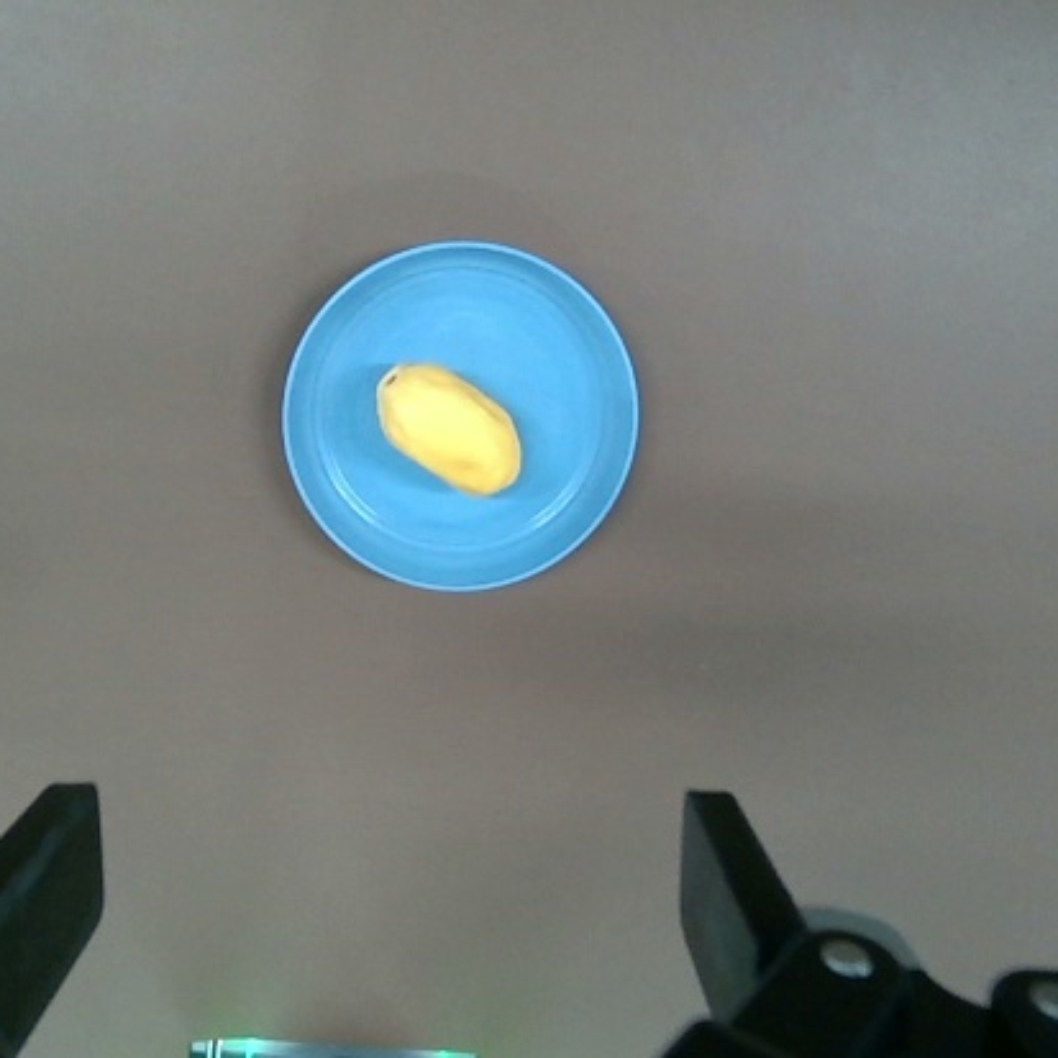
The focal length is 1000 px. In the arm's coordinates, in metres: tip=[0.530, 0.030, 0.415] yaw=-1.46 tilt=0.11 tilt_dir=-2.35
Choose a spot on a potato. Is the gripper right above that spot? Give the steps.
Potato: pixel (452, 429)
Spot straight below the gripper: (390, 428)
Gap right in the picture ≈ 0.031 m
Gap up in the picture ≈ 0.001 m
Picture right, in the arm's axes = (cos(yaw), sin(yaw)) = (cos(-1.46), sin(-1.46)) = (0.111, -0.994)
Picture up, in the arm's axes = (-sin(yaw), cos(yaw)) = (0.994, 0.111)
Move = gap right · picture right + gap up · picture up = 0.031 · (0.111, -0.994) + 0.001 · (0.994, 0.111) = (0.004, -0.031) m
Target = tip + move = (0.530, 0.030) + (0.004, -0.031) = (0.534, -0.001) m
Length of the move = √(0.004² + (-0.031)²) = 0.031 m
Lined up (within 0.02 m)? 0.031 ≥ 0.02, so no
